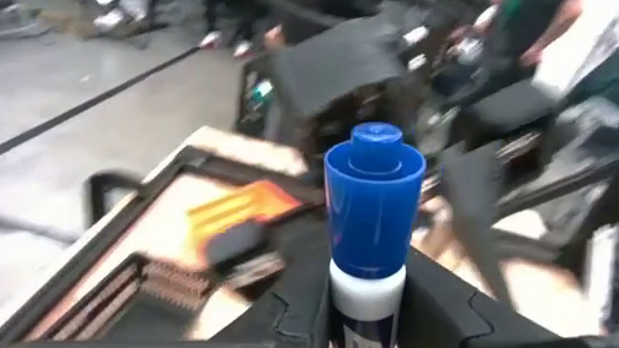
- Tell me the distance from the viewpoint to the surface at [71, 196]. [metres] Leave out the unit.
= 1.95
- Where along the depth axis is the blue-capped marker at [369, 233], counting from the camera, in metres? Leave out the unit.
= 0.07
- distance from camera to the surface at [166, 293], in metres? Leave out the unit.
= 0.47
